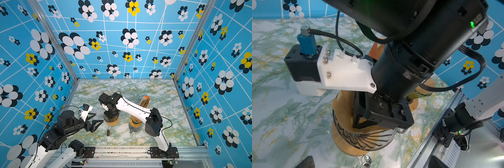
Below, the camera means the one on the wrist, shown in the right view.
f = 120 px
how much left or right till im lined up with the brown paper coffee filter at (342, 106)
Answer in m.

Maybe 0.040m to the left.

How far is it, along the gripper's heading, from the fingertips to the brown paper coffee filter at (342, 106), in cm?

Roughly 8.6cm ahead of the tips.

